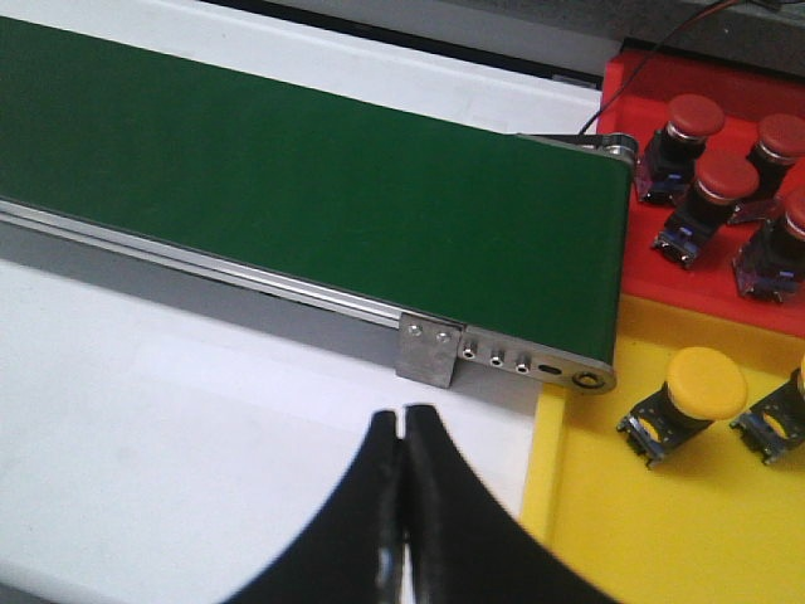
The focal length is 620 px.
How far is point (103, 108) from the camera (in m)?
0.40
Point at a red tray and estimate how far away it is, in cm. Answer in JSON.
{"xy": [747, 95], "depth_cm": 50.9}
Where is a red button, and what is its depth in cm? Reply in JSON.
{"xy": [697, 116], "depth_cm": 41.0}
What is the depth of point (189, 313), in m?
0.40
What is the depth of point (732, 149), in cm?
50.6
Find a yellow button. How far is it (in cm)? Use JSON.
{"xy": [706, 380], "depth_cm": 29.8}
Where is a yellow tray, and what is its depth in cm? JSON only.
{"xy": [706, 527], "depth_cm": 33.4}
